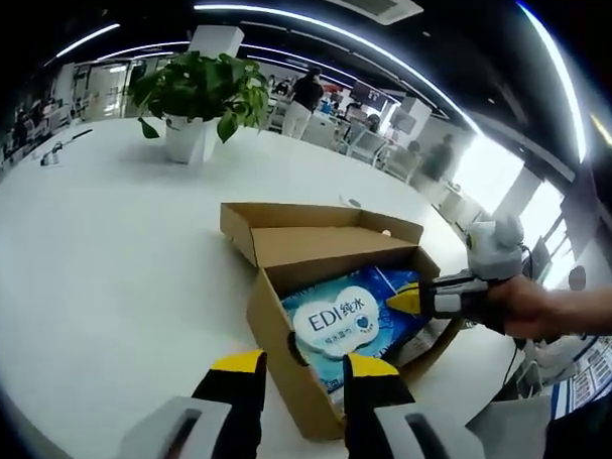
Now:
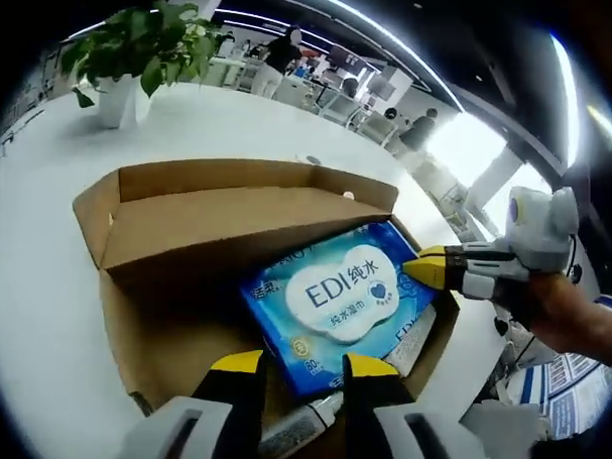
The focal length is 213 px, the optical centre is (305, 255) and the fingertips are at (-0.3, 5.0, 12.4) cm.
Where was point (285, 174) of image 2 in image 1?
[338, 216]
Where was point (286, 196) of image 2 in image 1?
[340, 233]
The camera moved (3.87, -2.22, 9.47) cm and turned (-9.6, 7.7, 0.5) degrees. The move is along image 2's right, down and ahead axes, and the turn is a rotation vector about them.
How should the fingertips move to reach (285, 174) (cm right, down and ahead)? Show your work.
Match in image 1: (338, 216)
Lens distortion: too large to triangulate
Depth ~ 30.2 cm
Right of the camera ~ -2.9 cm
Down from the camera ~ -12.2 cm
From the fingertips = (right, down, depth) - fingertips = (-2.9, -12.2, 30.2) - (-0.3, 5.0, 12.4) = (-2.6, -17.2, 17.8) cm
Between the fingers? no
